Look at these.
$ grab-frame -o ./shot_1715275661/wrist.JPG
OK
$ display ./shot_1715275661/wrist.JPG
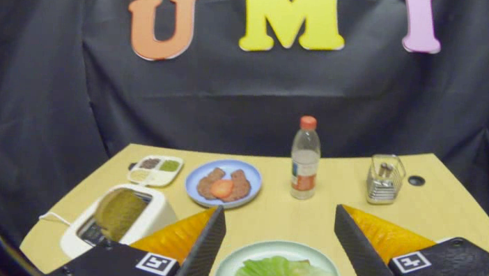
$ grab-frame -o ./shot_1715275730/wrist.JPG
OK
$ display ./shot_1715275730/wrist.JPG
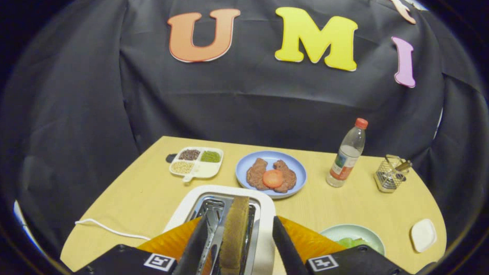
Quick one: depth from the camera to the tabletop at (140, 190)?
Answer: 14.9 inches.
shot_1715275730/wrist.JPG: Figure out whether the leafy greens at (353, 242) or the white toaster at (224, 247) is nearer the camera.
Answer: The white toaster.
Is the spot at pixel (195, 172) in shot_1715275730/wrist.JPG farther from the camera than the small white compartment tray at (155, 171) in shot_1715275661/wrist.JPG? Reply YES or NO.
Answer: NO.
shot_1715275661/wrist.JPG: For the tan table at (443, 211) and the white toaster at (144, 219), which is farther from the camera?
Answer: The tan table.
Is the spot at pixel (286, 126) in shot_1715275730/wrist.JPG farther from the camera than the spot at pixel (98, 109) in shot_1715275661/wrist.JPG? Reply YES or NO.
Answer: NO.
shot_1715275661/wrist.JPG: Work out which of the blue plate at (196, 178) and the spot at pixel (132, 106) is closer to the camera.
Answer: The blue plate at (196, 178).
